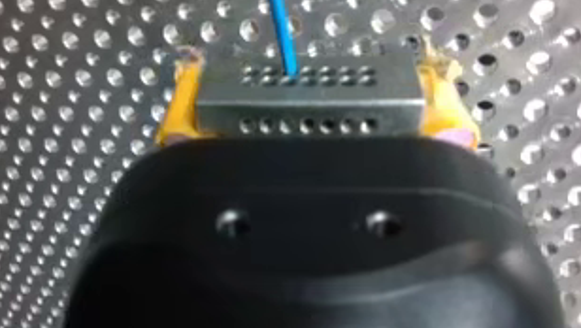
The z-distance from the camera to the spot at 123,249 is 2.9 in.
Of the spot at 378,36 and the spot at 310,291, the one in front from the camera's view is the spot at 310,291.
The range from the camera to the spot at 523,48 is 8.9 in.
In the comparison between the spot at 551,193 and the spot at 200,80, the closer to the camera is the spot at 200,80.
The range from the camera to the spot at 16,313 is 17.4 in.
